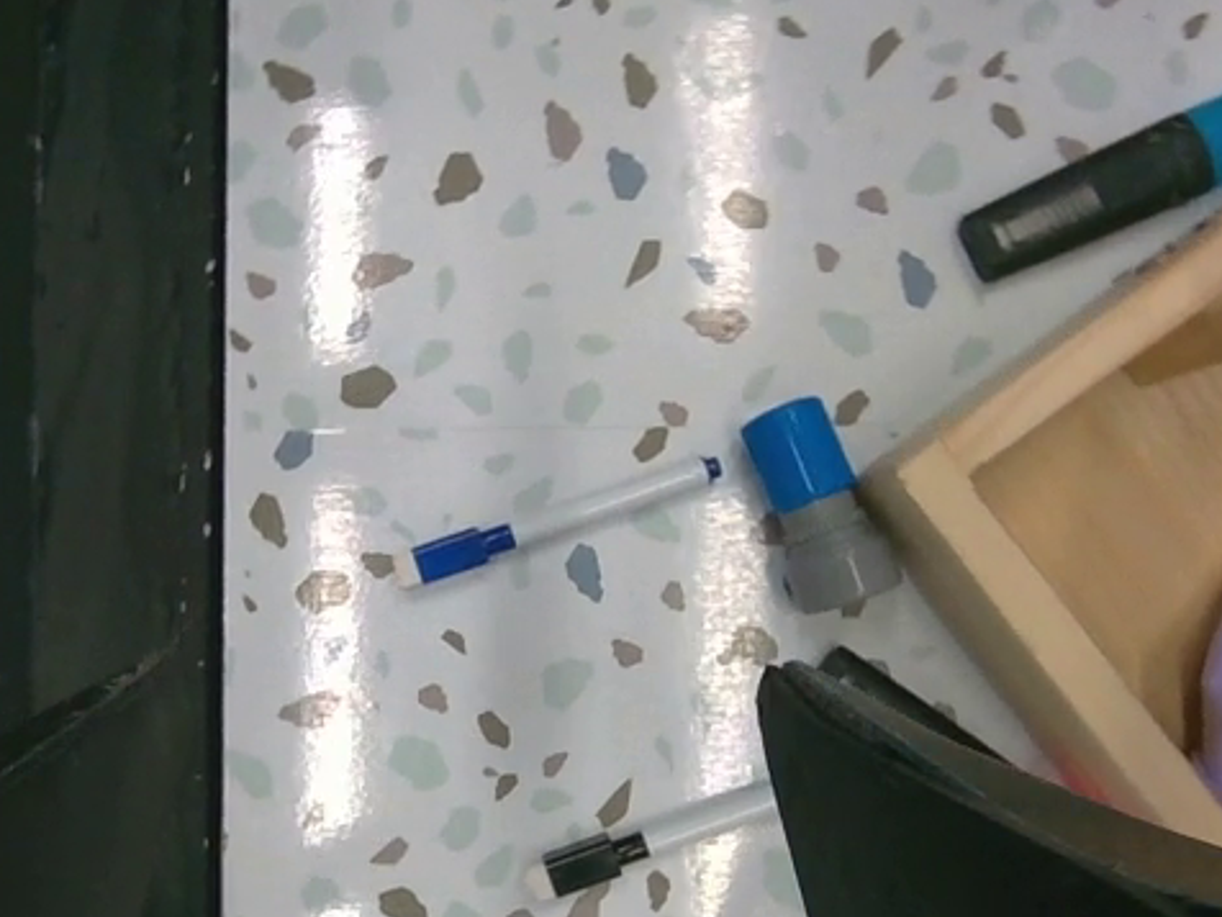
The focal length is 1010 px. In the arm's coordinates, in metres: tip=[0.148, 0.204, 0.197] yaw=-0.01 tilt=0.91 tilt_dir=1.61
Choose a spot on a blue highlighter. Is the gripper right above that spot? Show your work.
Blue highlighter: pixel (1210, 145)
Going straight down, the gripper lands at: (507, 637)
Offset right in the picture ≈ 0.220 m
Offset up in the picture ≈ 0.154 m
Picture right, in the arm's axes = (cos(yaw), sin(yaw)) = (cos(-0.01), sin(-0.01)) = (1.000, -0.010)
Picture up, in the arm's axes = (-sin(yaw), cos(yaw)) = (0.010, 1.000)
Move = offset right × picture right + offset up × picture up = 0.220 × (1.000, -0.010) + 0.154 × (0.010, 1.000) = (0.222, 0.152) m
New position = tip + move = (0.148, 0.204) + (0.222, 0.152) = (0.370, 0.356) m
Length of the move = √(0.222² + 0.152²) = 0.269 m
Lined up (within 0.02 m)? 0.269 ≥ 0.02, so no
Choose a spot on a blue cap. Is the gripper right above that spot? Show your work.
Blue cap: pixel (794, 445)
Going straight down, the gripper lands at: (507, 637)
Offset right in the picture ≈ 0.088 m
Offset up in the picture ≈ 0.060 m
Picture right, in the arm's axes = (cos(yaw), sin(yaw)) = (cos(-0.01), sin(-0.01)) = (1.000, -0.010)
Picture up, in the arm's axes = (-sin(yaw), cos(yaw)) = (0.010, 1.000)
Move = offset right × picture right + offset up × picture up = 0.088 × (1.000, -0.010) + 0.060 × (0.010, 1.000) = (0.089, 0.059) m
New position = tip + move = (0.148, 0.204) + (0.089, 0.059) = (0.237, 0.263) m
Length of the move = √(0.089² + 0.059²) = 0.107 m
Lined up (within 0.02 m)? 0.107 ≥ 0.02, so no
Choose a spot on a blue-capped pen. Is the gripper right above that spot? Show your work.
Blue-capped pen: pixel (463, 550)
Going straight down, the gripper lands at: (507, 637)
Offset right in the picture ≈ -0.014 m
Offset up in the picture ≈ 0.028 m
Picture right, in the arm's axes = (cos(yaw), sin(yaw)) = (cos(-0.01), sin(-0.01)) = (1.000, -0.010)
Picture up, in the arm's axes = (-sin(yaw), cos(yaw)) = (0.010, 1.000)
Move = offset right × picture right + offset up × picture up = -0.014 × (1.000, -0.010) + 0.028 × (0.010, 1.000) = (-0.014, 0.028) m
New position = tip + move = (0.148, 0.204) + (-0.014, 0.028) = (0.134, 0.232) m
Length of the move = √((-0.014)² + 0.028²) = 0.031 m
Lined up (within 0.02 m)? 0.031 ≥ 0.02, so no
